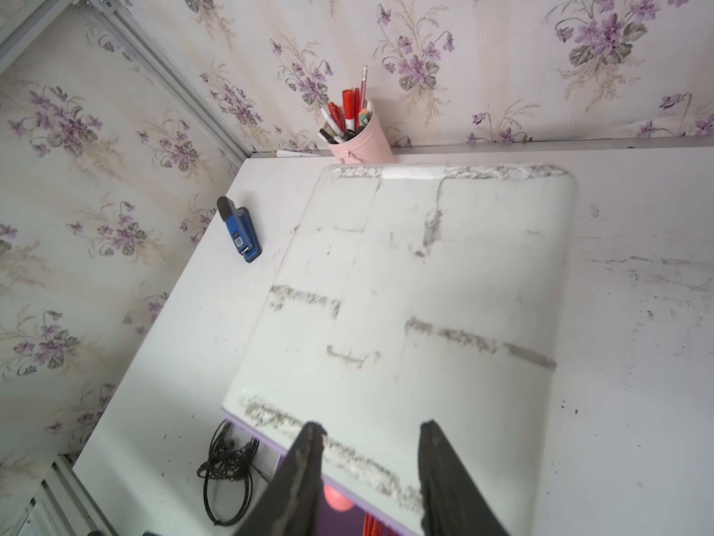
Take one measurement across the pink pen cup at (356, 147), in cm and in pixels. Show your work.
Actual size ≈ 8.8 cm
Opposite edges: (335, 156), (385, 137)
Apparent size = √((385 − 335)² + (156 − 137)²) = 53 px
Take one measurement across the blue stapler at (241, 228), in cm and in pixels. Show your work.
Actual size ≈ 14.3 cm
Opposite edges: (226, 197), (255, 257)
Apparent size = √((255 − 226)² + (257 − 197)²) = 67 px
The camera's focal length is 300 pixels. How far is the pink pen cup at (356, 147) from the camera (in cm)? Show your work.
Depth = focal length × actual size ÷ apparent size = 300 × 8.8 ÷ 53 = 49.8 cm
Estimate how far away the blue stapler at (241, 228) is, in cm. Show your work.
Depth = focal length × actual size ÷ apparent size = 300 × 14.3 ÷ 67 = 64.0 cm
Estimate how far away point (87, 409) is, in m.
0.626
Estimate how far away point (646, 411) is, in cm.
28.3
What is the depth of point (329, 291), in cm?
20.4
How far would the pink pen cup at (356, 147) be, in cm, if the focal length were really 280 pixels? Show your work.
Depth = focal length × actual size ÷ apparent size = 280 × 8.8 ÷ 53 = 46.5 cm
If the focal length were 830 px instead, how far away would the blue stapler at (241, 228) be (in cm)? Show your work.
Depth = focal length × actual size ÷ apparent size = 830 × 14.3 ÷ 67 = 177.1 cm
